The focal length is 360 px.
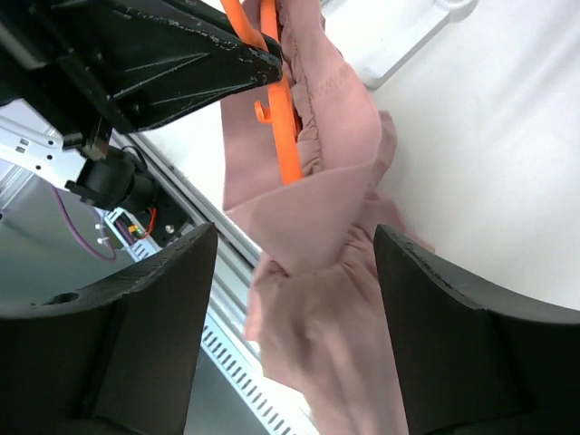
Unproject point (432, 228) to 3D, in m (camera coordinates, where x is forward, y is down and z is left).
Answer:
(0.491, 0.012, -0.193)

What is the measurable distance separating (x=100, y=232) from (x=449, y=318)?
0.696m

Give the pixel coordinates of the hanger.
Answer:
(283, 136)

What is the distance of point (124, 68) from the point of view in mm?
162

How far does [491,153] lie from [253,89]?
0.426 metres

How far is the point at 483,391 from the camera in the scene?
0.076m

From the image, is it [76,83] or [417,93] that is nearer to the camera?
[76,83]

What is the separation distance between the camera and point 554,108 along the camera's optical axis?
502mm

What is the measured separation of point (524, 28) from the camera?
554 mm

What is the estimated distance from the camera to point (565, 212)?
0.455 m

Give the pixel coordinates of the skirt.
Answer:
(317,308)

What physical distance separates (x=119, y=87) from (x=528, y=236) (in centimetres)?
48.9

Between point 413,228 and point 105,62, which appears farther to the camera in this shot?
point 413,228

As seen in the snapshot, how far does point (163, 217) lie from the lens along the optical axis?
2.037 ft

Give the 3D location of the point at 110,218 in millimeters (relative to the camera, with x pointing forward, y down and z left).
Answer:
(615, -3, 312)

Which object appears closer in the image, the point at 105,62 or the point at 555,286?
the point at 105,62

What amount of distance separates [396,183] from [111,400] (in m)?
0.498

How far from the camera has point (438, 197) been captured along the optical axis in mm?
503

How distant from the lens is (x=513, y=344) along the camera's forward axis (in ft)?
0.213
